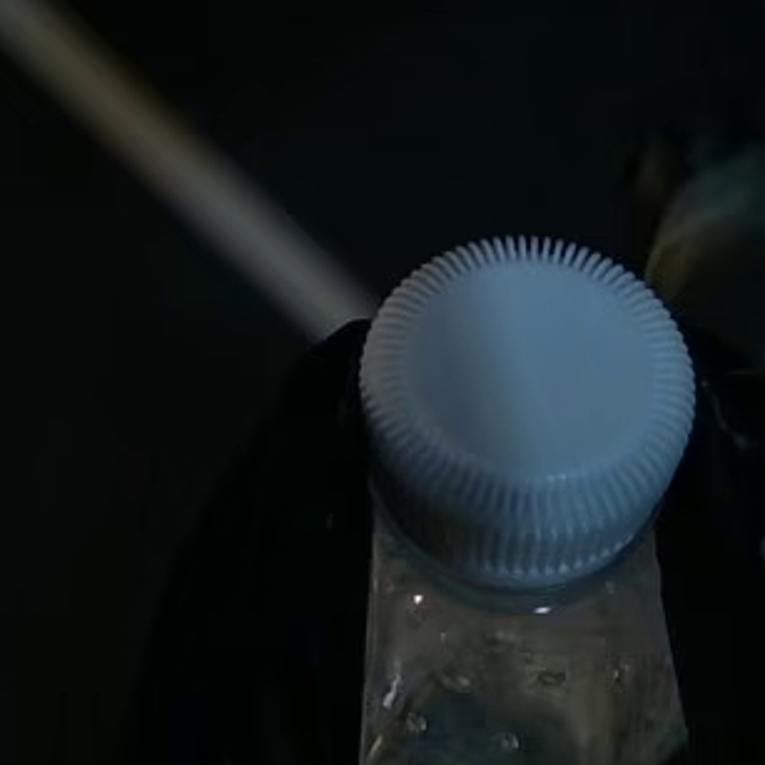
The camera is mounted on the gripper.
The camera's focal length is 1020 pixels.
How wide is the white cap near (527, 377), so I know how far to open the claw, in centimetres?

About 2.6 centimetres, judging by the image.

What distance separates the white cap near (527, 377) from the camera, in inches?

3.1 inches or so.

